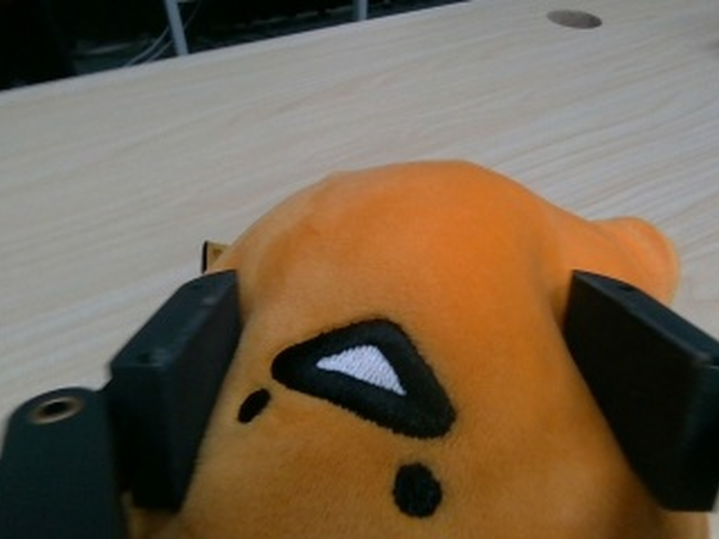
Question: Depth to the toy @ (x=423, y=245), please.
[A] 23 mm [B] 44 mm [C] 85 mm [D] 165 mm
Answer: C

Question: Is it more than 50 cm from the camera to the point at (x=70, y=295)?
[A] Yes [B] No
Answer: B

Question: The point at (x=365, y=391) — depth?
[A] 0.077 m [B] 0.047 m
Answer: A

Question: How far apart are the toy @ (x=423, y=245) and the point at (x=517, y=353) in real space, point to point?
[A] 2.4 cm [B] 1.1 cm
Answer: A

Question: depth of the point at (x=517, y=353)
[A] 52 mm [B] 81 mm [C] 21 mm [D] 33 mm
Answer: B

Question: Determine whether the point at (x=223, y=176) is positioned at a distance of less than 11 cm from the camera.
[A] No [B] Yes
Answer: A

